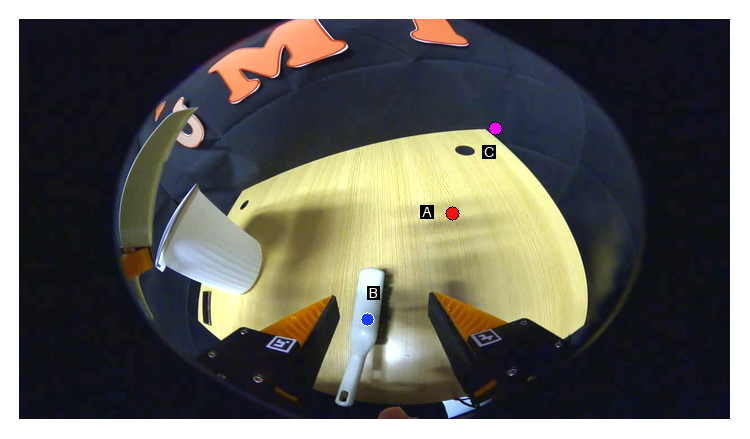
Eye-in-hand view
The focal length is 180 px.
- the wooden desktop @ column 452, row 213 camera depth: 27.0 centimetres
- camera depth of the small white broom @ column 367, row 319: 18.8 centimetres
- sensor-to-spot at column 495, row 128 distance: 35.0 centimetres
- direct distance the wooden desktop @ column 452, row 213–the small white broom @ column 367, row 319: 21.6 centimetres
